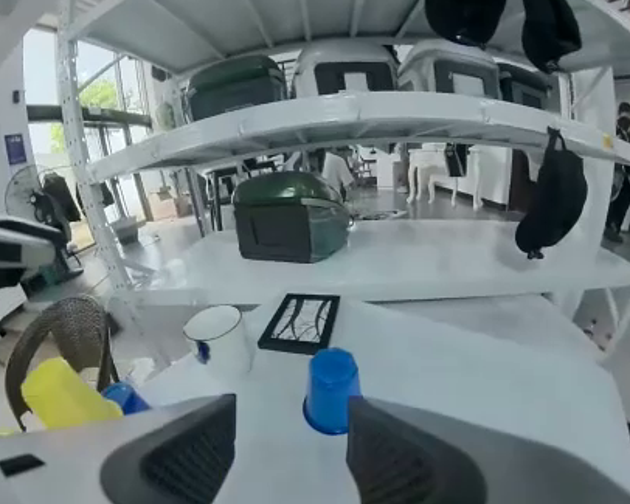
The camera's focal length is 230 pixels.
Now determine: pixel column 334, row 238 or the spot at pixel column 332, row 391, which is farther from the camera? pixel column 334, row 238
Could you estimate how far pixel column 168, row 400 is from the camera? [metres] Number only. 0.243
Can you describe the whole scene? A gripper reaches over a white table that holds several cups and a flat item with a black frame. Behind it are white metal shelves with rounded cases on them and black bags hanging from them. The room beyond is bright, with large windows, a fan and a woven chair on the left, and white furniture further back.
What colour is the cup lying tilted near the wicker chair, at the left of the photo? Yellow
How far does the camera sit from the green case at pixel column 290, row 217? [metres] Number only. 0.605
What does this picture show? A gripper's view of a white table with cups and a black-framed item on it, in front of white shelves holding rounded cases.
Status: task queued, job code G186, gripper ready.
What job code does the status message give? G186
